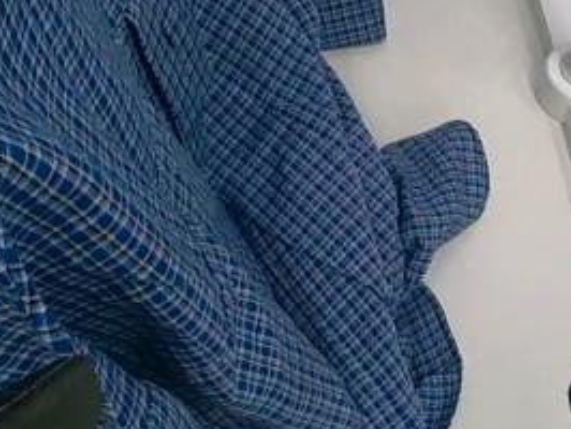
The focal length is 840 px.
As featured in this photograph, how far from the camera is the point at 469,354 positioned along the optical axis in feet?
1.68

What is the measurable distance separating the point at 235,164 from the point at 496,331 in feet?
0.65

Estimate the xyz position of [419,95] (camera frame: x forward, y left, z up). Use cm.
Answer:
(61.6, -9.9, 8.7)

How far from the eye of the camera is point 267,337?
1.012ft

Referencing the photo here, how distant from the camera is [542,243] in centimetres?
54.7

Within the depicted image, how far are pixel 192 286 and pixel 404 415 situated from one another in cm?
19.8

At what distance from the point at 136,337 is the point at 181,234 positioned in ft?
0.12

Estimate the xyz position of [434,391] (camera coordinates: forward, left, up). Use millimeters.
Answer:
(481, -88, -104)

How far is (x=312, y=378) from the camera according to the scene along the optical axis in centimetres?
33.5

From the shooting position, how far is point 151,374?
286 millimetres

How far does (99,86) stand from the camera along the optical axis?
0.26 m

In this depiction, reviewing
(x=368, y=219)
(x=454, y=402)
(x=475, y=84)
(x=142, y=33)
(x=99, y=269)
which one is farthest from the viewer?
(x=475, y=84)

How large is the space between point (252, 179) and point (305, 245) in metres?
0.05

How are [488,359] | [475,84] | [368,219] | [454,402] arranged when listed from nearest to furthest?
[368,219] → [454,402] → [488,359] → [475,84]

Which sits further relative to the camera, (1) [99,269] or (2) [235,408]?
(2) [235,408]

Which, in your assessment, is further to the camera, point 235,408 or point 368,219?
point 368,219

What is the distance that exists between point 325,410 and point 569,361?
0.23 meters

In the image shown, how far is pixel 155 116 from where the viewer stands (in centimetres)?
32.6

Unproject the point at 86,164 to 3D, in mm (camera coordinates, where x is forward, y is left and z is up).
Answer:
(199, 46, 11)

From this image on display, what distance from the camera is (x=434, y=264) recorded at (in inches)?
21.38

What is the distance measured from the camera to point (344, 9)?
63.0 cm

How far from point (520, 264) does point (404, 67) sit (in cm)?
18.0

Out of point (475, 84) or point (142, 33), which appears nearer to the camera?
point (142, 33)
